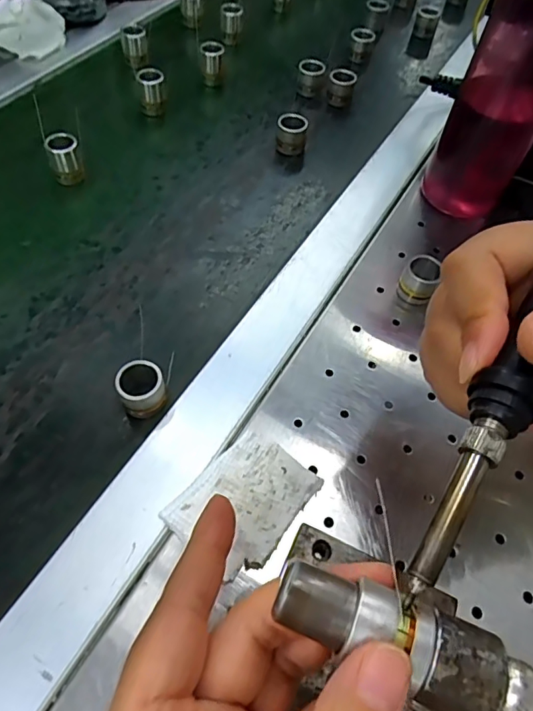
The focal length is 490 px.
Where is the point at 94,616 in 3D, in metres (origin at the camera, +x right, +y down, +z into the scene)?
(-0.076, 0.115, 0.217)

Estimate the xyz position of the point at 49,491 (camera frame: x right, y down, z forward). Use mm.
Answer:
(-111, 69, 251)

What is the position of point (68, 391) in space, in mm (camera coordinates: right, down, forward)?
(-113, 20, 281)

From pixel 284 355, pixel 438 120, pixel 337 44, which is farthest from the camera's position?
pixel 337 44

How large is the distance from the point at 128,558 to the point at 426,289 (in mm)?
228

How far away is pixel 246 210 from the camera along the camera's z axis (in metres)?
0.371

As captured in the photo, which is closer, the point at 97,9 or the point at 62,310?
the point at 62,310

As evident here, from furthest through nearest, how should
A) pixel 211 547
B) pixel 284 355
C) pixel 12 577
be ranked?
1. pixel 284 355
2. pixel 12 577
3. pixel 211 547

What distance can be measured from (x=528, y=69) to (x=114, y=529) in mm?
385

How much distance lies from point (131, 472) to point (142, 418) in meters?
0.033

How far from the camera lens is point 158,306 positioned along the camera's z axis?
314 millimetres

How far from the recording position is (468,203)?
37.3cm

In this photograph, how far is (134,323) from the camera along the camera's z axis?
30.4cm

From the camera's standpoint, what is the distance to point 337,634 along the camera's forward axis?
140 mm

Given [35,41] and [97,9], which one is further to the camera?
[97,9]

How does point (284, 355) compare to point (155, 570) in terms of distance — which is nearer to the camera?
point (155, 570)

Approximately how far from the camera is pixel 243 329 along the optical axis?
0.992 ft

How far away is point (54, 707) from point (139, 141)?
0.392m

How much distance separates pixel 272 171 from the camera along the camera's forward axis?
40.3 cm

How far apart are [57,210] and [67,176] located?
0.031 meters

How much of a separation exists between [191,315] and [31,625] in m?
0.184

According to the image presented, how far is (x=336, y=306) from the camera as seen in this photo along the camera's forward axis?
31.7 cm

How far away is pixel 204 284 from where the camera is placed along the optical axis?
0.330 metres
